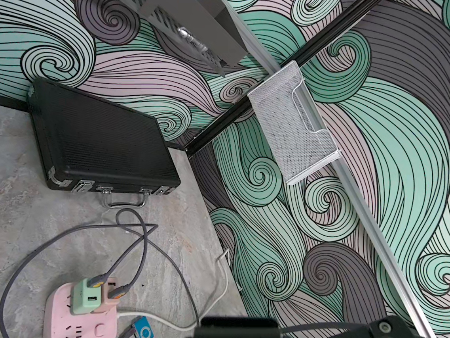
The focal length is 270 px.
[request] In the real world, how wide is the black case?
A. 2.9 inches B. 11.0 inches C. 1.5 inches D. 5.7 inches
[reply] B.
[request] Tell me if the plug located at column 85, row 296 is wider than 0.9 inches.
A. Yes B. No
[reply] A.
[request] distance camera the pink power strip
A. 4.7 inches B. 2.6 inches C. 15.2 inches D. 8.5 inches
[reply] C.
